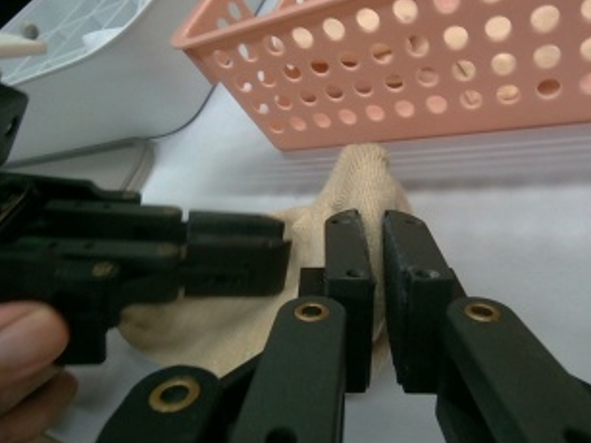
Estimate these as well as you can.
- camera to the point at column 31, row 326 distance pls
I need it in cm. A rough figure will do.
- 12 cm.
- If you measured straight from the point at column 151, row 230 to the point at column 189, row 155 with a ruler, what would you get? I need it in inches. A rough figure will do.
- 6 in.
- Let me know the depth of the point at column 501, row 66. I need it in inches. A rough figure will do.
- 6 in.
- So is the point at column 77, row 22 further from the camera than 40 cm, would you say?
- Yes.
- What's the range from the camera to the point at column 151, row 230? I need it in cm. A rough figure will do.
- 17 cm.
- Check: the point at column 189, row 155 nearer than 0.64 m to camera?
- Yes.
